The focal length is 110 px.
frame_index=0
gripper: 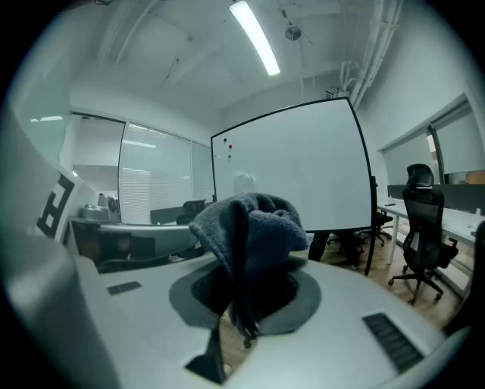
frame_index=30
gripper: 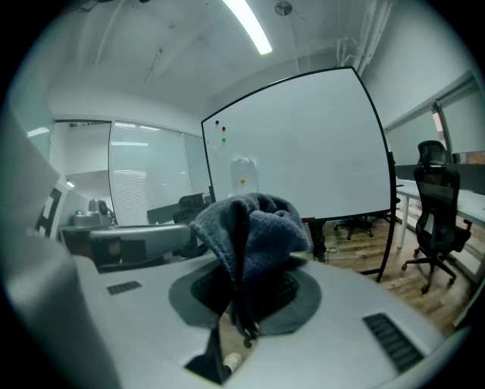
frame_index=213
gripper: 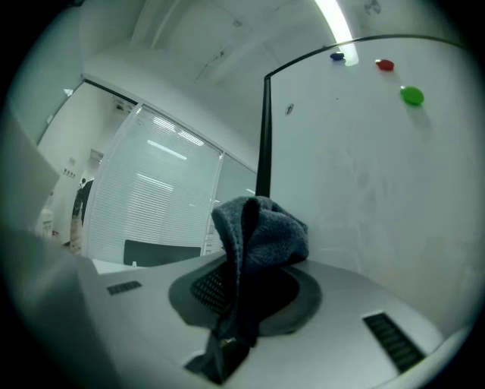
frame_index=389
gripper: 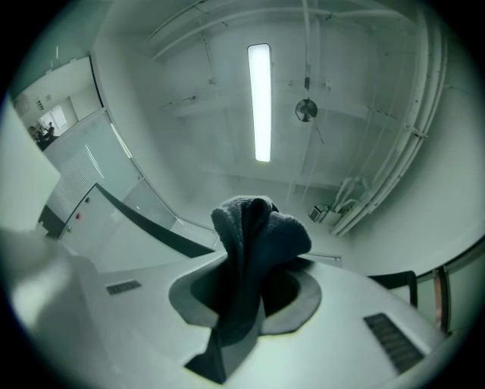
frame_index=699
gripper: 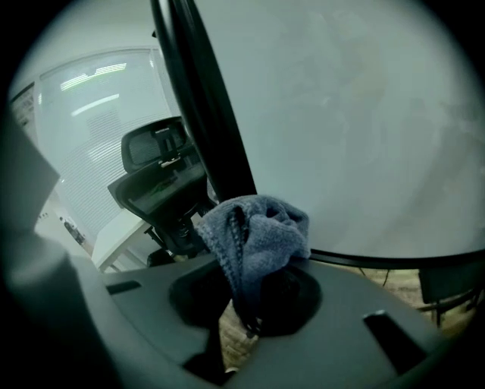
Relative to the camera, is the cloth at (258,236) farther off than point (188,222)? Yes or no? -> No.
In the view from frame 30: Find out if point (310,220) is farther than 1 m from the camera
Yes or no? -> No.
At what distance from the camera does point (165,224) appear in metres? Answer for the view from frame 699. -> Maybe 0.59 m.
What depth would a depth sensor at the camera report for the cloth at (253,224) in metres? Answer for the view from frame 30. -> 0.07 m, roughly.
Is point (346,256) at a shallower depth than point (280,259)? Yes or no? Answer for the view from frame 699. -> No.
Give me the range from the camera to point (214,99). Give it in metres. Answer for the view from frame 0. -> The camera is 2.51 m from point (214,99).
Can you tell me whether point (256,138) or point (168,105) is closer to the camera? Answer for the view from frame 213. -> Point (168,105) sits closer.
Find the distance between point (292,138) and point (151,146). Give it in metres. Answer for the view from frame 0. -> Just about 2.12 m.
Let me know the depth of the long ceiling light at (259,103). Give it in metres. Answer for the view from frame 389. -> 0.89 m from the camera.
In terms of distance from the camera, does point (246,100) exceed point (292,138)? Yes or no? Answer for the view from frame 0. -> Yes.
